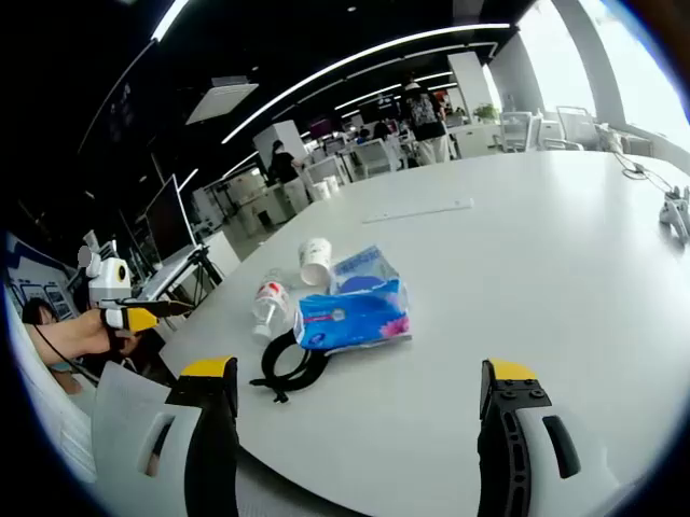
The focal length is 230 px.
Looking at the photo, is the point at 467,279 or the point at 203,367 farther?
the point at 467,279

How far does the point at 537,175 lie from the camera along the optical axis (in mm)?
504

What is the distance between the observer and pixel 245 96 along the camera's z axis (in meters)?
2.58

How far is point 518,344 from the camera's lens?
18.4 centimetres

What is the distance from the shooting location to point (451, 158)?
2.60m

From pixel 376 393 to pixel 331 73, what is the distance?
5.60 meters

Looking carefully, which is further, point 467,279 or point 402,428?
point 467,279

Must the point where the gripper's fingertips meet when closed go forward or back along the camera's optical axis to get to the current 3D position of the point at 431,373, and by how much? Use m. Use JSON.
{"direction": "forward", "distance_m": 0.078}

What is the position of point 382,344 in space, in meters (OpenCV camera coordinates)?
(0.030, 0.092, 0.244)

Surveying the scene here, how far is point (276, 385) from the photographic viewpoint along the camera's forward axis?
242 millimetres

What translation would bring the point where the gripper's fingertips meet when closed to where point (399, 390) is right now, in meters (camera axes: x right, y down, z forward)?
(0.033, 0.075, 0.075)

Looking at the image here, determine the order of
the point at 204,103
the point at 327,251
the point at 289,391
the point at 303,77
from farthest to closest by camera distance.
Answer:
1. the point at 303,77
2. the point at 204,103
3. the point at 327,251
4. the point at 289,391

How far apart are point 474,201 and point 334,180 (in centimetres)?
84.9

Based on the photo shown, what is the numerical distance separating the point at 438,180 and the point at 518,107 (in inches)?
204.77

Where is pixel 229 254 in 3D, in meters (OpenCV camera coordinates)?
(-1.224, -0.076, 1.955)

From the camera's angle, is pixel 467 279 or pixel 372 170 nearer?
pixel 467 279

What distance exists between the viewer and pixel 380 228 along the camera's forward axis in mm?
552

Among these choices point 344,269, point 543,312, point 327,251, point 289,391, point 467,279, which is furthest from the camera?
point 327,251

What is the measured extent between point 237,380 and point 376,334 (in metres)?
0.23

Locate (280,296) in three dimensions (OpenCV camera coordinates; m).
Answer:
(-0.129, 0.059, 0.374)

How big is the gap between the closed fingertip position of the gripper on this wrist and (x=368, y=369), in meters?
0.13

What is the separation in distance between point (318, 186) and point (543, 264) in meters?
1.03

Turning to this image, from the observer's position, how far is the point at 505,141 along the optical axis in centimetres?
221.1

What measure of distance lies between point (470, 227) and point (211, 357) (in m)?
0.57

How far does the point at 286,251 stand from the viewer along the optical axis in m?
0.66

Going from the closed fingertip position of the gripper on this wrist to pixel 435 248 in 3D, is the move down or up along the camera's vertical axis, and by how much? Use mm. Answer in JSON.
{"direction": "up", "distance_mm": 81}

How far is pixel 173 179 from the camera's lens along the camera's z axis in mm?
484
